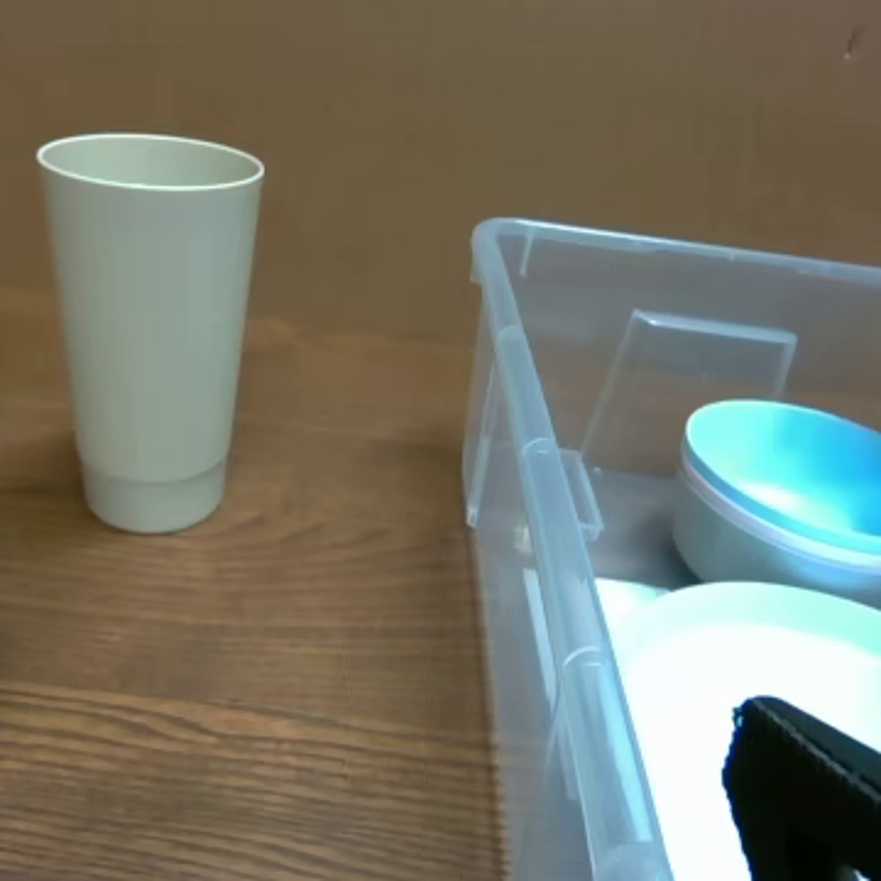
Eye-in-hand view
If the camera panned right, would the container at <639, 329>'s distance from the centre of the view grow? No.
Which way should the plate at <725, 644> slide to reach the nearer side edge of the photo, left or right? Right.
